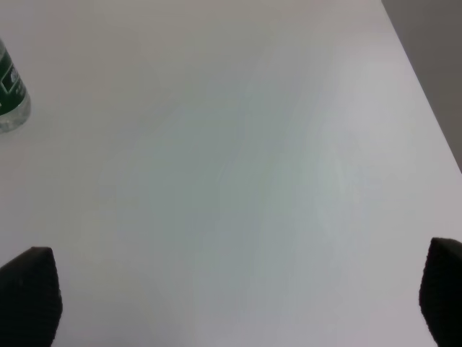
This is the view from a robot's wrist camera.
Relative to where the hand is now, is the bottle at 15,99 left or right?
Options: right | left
left

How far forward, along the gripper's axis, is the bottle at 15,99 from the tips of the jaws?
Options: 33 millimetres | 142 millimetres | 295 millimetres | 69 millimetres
295 millimetres

